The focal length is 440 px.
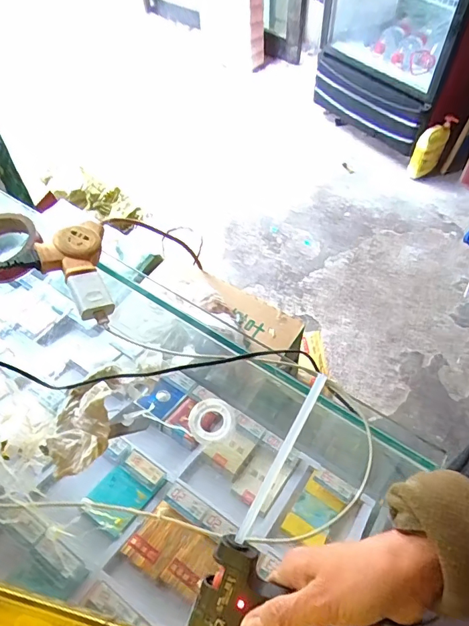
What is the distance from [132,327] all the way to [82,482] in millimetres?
275

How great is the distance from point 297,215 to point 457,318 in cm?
67.4

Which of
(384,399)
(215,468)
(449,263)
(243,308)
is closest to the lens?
(215,468)

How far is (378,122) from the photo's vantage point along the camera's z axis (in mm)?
1851

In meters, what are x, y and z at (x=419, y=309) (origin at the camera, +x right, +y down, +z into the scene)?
(0.623, -0.012, 1.479)

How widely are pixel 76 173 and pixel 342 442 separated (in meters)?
1.339

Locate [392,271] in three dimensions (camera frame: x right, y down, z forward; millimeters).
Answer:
(563, -146, 1556)

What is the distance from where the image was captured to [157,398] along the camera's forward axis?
66.5 cm

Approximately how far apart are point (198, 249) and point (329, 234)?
490 millimetres

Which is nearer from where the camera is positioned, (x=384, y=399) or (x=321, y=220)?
(x=384, y=399)

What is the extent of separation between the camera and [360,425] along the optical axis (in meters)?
0.467

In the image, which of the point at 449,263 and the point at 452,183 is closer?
the point at 449,263

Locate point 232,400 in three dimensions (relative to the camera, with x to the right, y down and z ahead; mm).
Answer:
(-3, 135, 677)

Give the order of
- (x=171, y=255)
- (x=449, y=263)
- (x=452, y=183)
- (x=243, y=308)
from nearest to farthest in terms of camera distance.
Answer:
(x=243, y=308) → (x=171, y=255) → (x=449, y=263) → (x=452, y=183)

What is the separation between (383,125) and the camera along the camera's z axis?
183.8 centimetres

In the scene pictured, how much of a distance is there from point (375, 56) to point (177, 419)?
1948 mm

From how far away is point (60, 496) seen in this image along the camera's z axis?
55.9 centimetres

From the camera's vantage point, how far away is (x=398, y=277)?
1549 millimetres

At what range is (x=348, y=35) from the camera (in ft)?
6.264

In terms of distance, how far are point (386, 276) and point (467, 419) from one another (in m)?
0.536

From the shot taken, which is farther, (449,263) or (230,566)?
(449,263)

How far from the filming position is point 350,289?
150.5cm

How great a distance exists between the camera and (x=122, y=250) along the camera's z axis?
0.886 m
